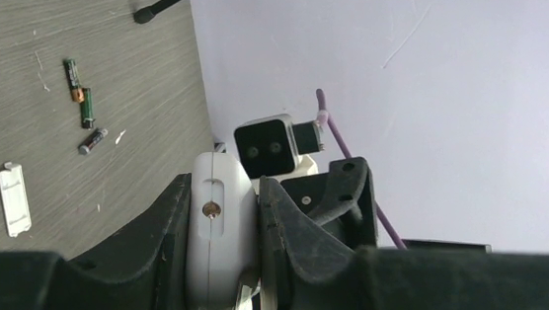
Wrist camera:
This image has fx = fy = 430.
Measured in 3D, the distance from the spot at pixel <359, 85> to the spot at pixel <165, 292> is 696 mm.
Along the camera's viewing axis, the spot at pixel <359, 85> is 740 mm out.
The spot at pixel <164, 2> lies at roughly 513 mm from the camera.
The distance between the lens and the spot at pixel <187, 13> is 682 mm.
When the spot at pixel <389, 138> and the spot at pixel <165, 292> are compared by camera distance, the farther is the spot at pixel <389, 138>.
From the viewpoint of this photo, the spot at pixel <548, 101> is 703 mm away.
